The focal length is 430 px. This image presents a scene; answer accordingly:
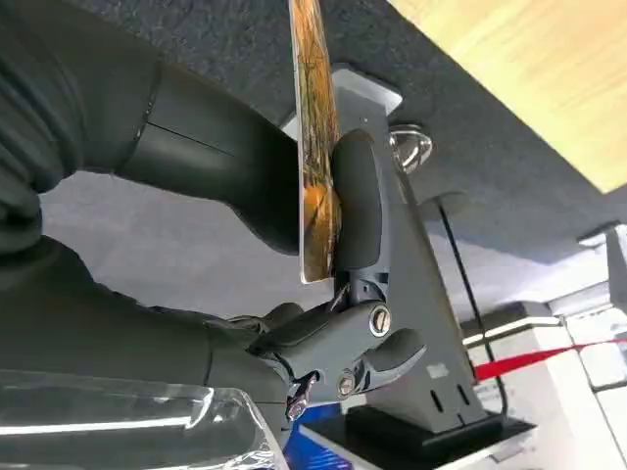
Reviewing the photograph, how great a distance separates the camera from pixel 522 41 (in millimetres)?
252

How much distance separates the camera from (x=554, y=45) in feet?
0.85

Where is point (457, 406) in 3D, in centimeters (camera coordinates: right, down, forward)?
(32.3, 38.6, 92.7)

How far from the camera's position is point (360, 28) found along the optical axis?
108.6 cm

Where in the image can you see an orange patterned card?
[315,147]

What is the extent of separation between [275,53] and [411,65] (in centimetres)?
41.1

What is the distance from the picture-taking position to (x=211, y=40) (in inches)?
41.02

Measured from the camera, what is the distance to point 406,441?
2.727ft

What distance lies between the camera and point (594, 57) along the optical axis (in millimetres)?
275

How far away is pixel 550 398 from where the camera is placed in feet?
15.62

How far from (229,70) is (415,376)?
89.4 cm

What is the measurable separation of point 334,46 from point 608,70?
0.93m

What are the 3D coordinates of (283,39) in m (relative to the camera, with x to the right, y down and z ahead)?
(-0.073, -0.494, 1.075)

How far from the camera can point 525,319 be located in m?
4.93
